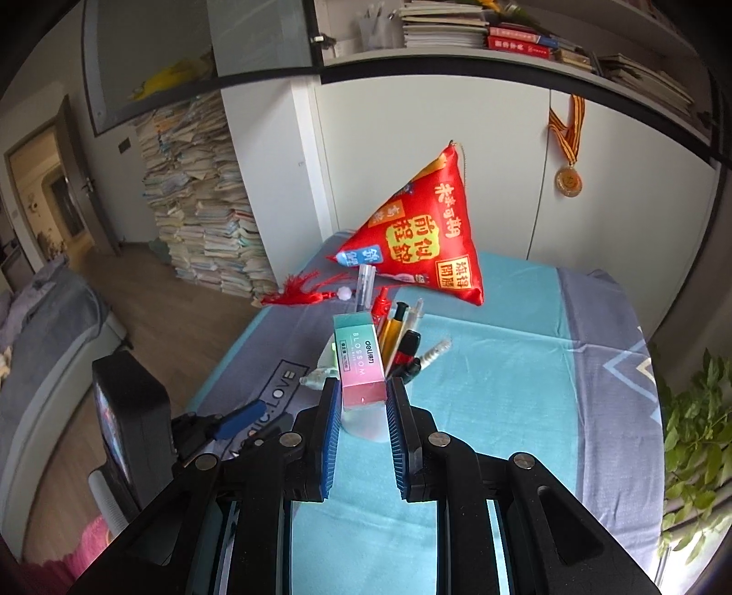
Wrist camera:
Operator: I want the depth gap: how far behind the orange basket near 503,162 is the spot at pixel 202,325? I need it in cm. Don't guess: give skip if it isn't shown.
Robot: skip
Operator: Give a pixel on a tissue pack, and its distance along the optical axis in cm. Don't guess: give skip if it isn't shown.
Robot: skip
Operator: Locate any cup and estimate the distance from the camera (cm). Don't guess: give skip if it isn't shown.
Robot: 366,424, 22.6 centimeters
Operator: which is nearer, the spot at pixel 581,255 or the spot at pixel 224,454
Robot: spot at pixel 224,454
